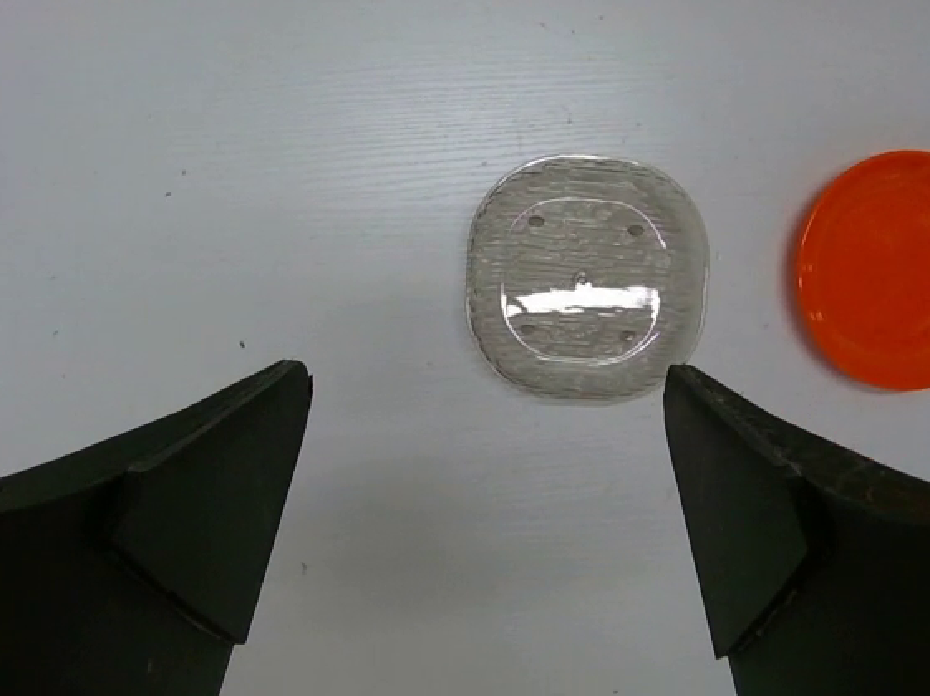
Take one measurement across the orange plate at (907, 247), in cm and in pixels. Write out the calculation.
Actual span ≈ 15.0 cm
Opposite edges: (907, 151), (907, 388)
Span in the image = 388 - 151 = 237 px
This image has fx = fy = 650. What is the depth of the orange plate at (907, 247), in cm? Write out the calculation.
Distance = focal length · actual span / span in the image = 650 · 15.0 / 237 = 41.1 cm
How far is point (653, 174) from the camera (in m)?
0.401
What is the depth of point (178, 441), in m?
0.096
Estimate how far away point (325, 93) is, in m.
0.379
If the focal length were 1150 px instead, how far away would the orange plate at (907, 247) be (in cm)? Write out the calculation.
Distance = focal length · actual span / span in the image = 1150 · 15.0 / 237 = 72.8 cm
